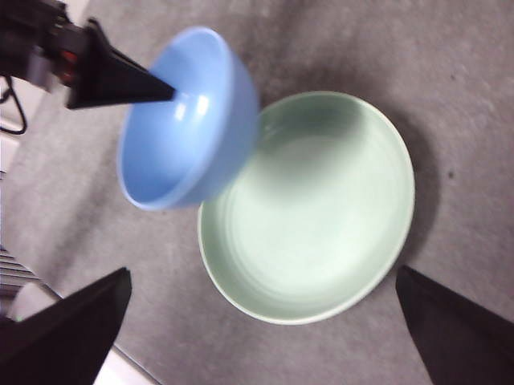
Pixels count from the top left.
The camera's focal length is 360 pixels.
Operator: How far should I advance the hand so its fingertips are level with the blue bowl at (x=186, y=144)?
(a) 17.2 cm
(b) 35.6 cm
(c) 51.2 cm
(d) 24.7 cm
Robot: d
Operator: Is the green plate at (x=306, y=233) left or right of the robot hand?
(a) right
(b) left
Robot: a
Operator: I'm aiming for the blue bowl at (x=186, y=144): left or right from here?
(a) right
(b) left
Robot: b
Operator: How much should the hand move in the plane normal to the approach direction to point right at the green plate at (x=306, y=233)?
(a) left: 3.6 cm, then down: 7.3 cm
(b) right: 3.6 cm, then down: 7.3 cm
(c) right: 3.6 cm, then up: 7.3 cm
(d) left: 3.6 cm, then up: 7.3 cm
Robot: b
